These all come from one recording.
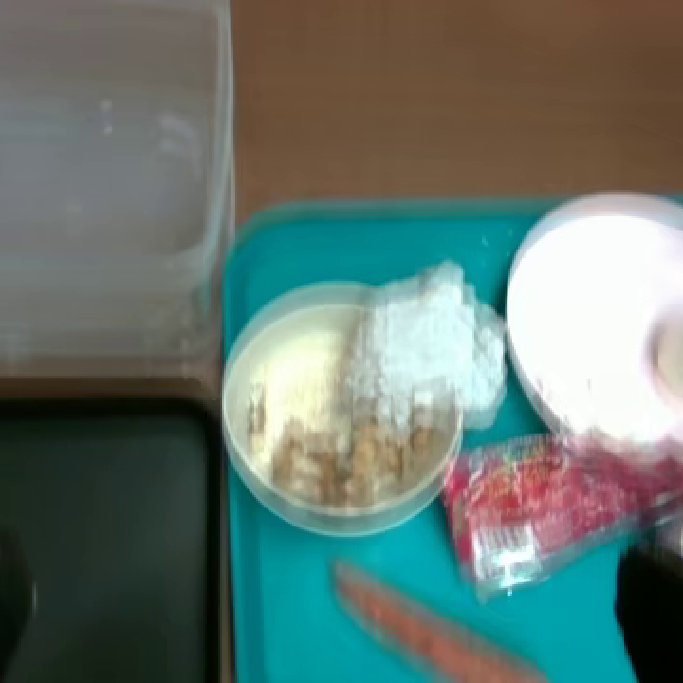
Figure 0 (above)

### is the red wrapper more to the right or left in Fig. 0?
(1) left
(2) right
(2)

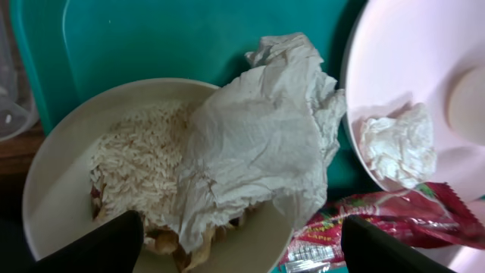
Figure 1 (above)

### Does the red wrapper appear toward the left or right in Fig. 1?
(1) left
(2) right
(2)

